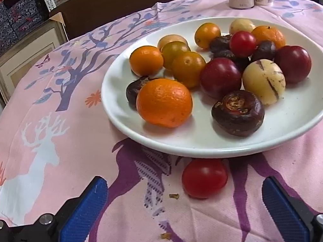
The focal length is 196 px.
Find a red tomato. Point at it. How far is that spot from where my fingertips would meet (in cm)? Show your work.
Where the fingertips would meet: pixel (183, 175), depth ≈ 13.1 cm
Red tomato: pixel (205, 178), depth ≈ 12.4 cm
Forward = object depth - fingertip depth = 12.4 - 13.1 = -0.7 cm
Right of the fingertips ≈ 1.4 cm
Down from the fingertips ≈ 0.0 cm
Total distance = sqrt(forward^2 + right^2 + down^2) = sqrt((-0.7)^2 + 1.4^2 + 0.0^2) = 1.6 cm
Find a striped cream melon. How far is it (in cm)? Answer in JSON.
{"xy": [264, 81], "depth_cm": 14.9}
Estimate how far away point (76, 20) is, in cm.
91.5
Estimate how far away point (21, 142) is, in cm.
21.2
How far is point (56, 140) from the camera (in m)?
0.20
